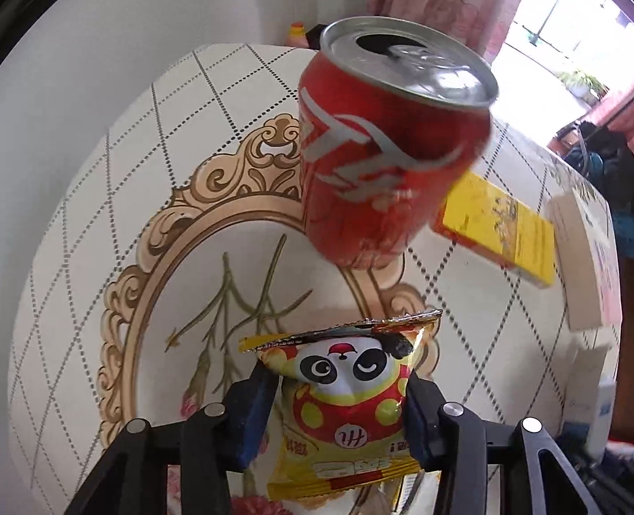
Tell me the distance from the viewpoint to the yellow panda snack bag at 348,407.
0.08 m or so.
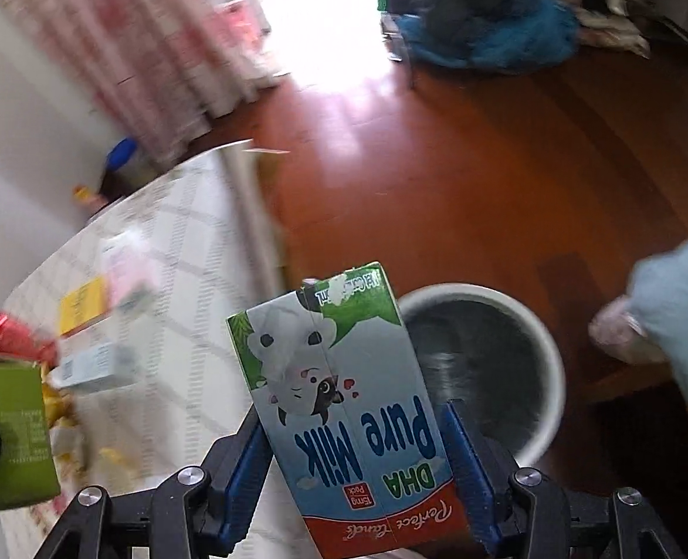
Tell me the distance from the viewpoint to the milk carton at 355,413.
0.10 m or so.
